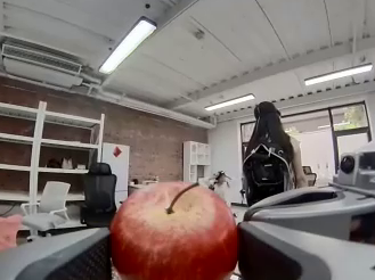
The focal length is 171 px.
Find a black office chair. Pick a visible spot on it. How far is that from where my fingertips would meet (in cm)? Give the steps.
Where the fingertips would meet: at (175, 223), depth ~ 11.0 cm
Black office chair: at (98, 194), depth ~ 207.1 cm
Ahead = object depth - fingertip depth = 207.1 - 11.0 = 196.1 cm
Right of the fingertips ~ -83.9 cm
Down from the fingertips ~ 58.3 cm
Total distance = sqrt(ahead**2 + right**2 + down**2) = sqrt(196.1**2 + (-83.9)**2 + 58.3**2) = 221.1 cm
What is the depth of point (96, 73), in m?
2.770
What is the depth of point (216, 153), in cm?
508.1
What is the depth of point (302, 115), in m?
3.572
